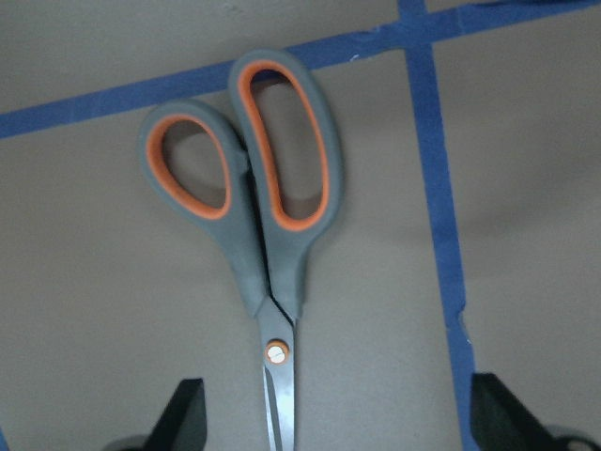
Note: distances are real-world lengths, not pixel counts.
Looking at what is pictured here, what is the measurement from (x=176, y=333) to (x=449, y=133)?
5.69 inches

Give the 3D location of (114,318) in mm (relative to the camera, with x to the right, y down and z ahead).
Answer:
(-87, 42, 201)

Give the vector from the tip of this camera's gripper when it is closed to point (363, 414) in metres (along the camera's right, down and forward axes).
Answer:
(0.016, 0.027, 0.036)

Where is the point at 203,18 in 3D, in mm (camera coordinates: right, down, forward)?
(-37, -79, 165)

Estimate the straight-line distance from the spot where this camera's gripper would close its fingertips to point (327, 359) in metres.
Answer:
0.032

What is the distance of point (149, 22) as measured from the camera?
16.8 centimetres

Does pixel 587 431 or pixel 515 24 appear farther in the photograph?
pixel 587 431

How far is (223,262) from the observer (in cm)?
18.8

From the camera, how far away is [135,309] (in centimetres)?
19.9

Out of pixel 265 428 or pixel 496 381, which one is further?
pixel 265 428

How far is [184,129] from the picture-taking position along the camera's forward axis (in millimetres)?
176

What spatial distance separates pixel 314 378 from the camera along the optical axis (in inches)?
7.68

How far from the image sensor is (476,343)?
18.1cm

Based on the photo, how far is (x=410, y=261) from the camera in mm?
177

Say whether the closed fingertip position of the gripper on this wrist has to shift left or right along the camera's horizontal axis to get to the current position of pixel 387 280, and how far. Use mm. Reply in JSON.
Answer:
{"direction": "right", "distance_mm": 23}

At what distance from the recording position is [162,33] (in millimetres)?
168

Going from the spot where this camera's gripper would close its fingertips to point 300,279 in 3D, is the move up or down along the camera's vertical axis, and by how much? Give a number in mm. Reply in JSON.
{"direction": "up", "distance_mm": 36}

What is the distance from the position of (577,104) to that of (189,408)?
16.5cm

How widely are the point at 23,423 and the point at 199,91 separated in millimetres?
192

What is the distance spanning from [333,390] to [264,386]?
3.2cm

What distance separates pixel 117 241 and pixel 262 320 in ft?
0.238

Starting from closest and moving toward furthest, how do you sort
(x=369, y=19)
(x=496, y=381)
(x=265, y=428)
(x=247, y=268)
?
(x=496, y=381) → (x=369, y=19) → (x=247, y=268) → (x=265, y=428)

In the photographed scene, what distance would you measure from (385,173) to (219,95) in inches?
2.84

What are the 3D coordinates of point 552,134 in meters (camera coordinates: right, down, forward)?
(0.092, -0.034, 0.159)

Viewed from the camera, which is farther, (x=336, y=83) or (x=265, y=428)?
(x=265, y=428)

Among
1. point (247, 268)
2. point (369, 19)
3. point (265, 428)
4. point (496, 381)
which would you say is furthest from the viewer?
point (265, 428)

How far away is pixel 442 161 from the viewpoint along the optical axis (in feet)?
0.545
